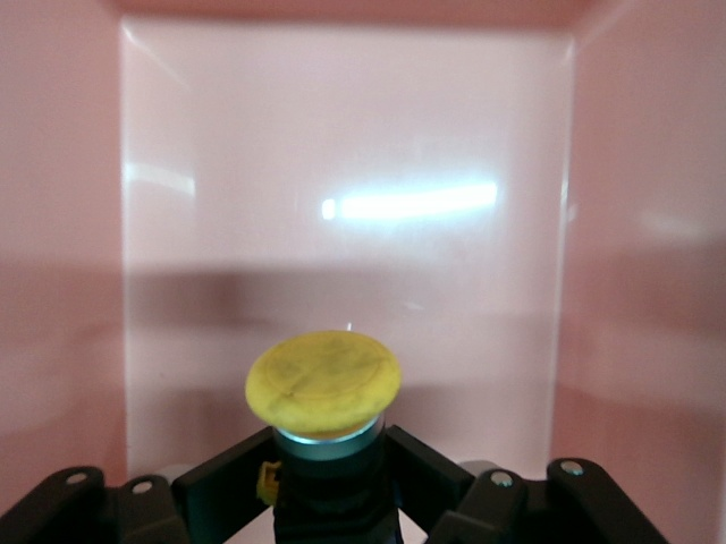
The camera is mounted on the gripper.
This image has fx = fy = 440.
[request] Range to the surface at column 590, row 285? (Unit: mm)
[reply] About 195 mm.
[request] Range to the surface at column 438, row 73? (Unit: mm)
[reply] About 216 mm.
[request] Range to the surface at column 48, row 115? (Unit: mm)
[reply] About 171 mm.
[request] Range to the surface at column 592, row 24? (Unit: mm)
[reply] About 190 mm.
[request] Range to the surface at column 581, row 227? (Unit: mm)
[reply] About 203 mm.
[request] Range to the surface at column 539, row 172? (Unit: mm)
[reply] About 222 mm.
